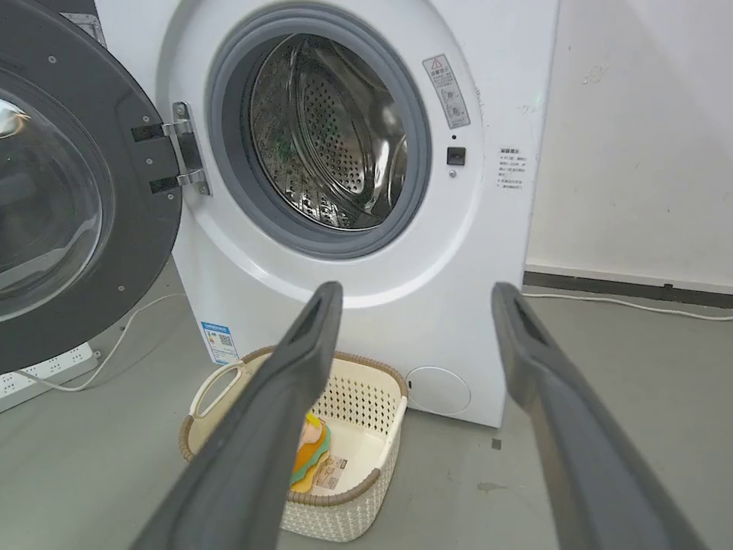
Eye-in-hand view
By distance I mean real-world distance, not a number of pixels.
The distance separating the point at [175, 429] and the point at [105, 337] is roughly forty-five centimetres.
The distance separating the point at [611, 381] and the point at [115, 172] is roughly ninety-three centimetres.
The distance separating the point at [712, 131] and the point at [449, 227] is roughly seventy-two centimetres.
The camera is separated from the point at [115, 172] by fifty-two centimetres.
Out of the point at [105, 337] and the point at [472, 311], the one further from the camera is the point at [105, 337].
Of the point at [449, 227] and the point at [611, 381], the one farther from the camera is the point at [611, 381].
